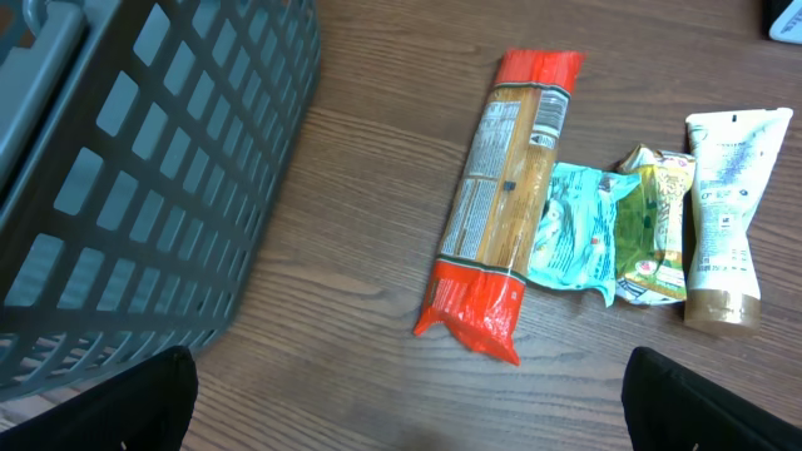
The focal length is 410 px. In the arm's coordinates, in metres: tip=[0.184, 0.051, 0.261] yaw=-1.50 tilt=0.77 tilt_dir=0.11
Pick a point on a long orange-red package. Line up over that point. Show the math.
Long orange-red package: at (474, 290)
Going straight down, the gripper lands at: (412, 361)
Error right in the image ≈ 0.050 m
Error up in the image ≈ 0.056 m
Image right, in the arm's axes = (cos(yaw), sin(yaw)) = (cos(-1.50), sin(-1.50)) = (0.071, -0.997)
Image up, in the arm's axes = (-sin(yaw), cos(yaw)) = (0.997, 0.071)
Move = error right * image right + error up * image up = 0.050 * (0.071, -0.997) + 0.056 * (0.997, 0.071) = (0.059, -0.046) m
Target = tip + move = (0.184, 0.051) + (0.059, -0.046) = (0.243, 0.005) m
Length of the move = sqrt(0.059^2 + (-0.046)^2) = 0.075 m
Lined up before the move (within 0.02 m)? 0.075 >= 0.02, so no
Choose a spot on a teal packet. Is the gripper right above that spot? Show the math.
Teal packet: at (572, 258)
Going straight down, the gripper lands at: (412, 361)
Error right in the image ≈ 0.135 m
Error up in the image ≈ 0.084 m
Image right, in the arm's axes = (cos(yaw), sin(yaw)) = (cos(-1.50), sin(-1.50)) = (0.071, -0.997)
Image up, in the arm's axes = (-sin(yaw), cos(yaw)) = (0.997, 0.071)
Move = error right * image right + error up * image up = 0.135 * (0.071, -0.997) + 0.084 * (0.997, 0.071) = (0.093, -0.129) m
Target = tip + move = (0.184, 0.051) + (0.093, -0.129) = (0.277, -0.078) m
Length of the move = sqrt(0.093^2 + (-0.129)^2) = 0.159 m
Lined up (within 0.02 m)? 0.159 >= 0.02, so no
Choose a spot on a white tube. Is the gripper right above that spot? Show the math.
White tube: at (736, 137)
Going straight down, the gripper lands at: (412, 361)
Error right in the image ≈ 0.298 m
Error up in the image ≈ 0.198 m
Image right, in the arm's axes = (cos(yaw), sin(yaw)) = (cos(-1.50), sin(-1.50)) = (0.071, -0.997)
Image up, in the arm's axes = (-sin(yaw), cos(yaw)) = (0.997, 0.071)
Move = error right * image right + error up * image up = 0.298 * (0.071, -0.997) + 0.198 * (0.997, 0.071) = (0.219, -0.283) m
Target = tip + move = (0.184, 0.051) + (0.219, -0.283) = (0.403, -0.232) m
Length of the move = sqrt(0.219^2 + (-0.283)^2) = 0.358 m
Lined up (within 0.02 m)? 0.358 >= 0.02, so no
